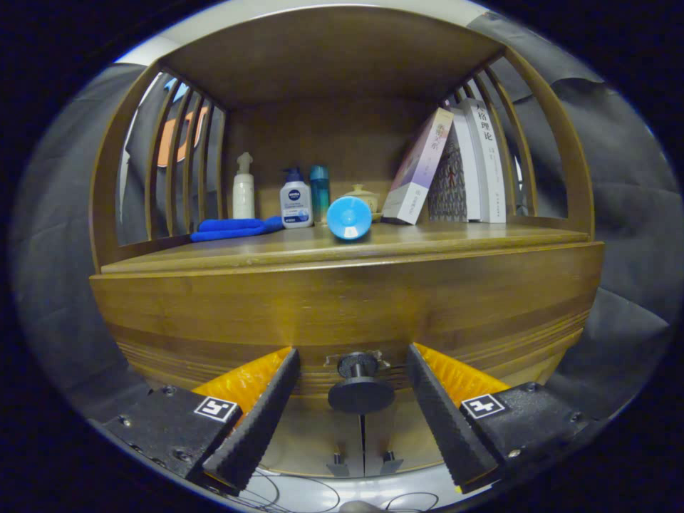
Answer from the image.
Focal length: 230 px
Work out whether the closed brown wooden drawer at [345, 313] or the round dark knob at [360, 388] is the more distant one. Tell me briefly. I think the closed brown wooden drawer.
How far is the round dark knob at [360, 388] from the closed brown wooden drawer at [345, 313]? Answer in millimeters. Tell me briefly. The distance is about 52 mm.
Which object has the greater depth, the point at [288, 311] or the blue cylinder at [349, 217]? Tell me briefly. I think the blue cylinder at [349, 217].
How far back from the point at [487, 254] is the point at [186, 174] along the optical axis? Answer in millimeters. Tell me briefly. by 173 mm
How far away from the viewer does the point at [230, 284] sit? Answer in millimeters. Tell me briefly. Depth: 128 mm.
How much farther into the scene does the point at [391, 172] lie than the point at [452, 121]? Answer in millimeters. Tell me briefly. My estimate is 174 mm.
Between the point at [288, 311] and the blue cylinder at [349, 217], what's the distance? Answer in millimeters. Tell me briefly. 79 mm
